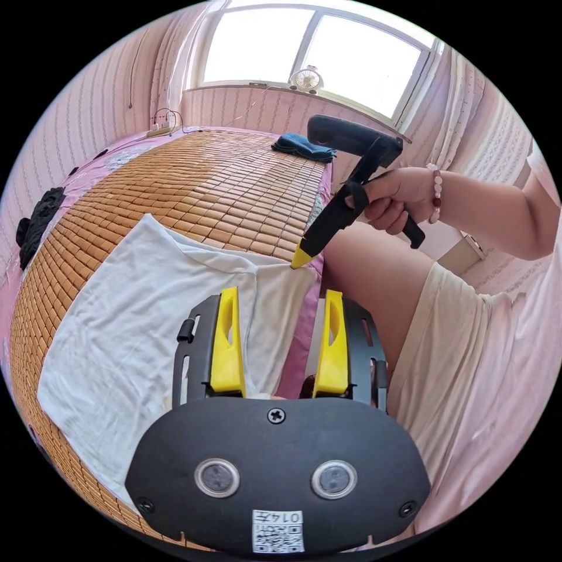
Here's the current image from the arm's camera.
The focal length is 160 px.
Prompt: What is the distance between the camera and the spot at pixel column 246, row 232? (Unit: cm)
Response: 27.7 centimetres, roughly.

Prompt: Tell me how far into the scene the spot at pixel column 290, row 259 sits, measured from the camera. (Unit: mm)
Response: I'd estimate 265 millimetres.

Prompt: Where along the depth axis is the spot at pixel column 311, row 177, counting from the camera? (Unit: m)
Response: The camera is 0.460 metres from the spot at pixel column 311, row 177.

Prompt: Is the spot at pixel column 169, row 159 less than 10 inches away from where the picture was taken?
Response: no

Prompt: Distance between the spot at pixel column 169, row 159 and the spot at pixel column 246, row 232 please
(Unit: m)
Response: ~0.518 metres

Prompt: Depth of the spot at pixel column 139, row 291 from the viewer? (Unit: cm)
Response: Around 18.2 centimetres.

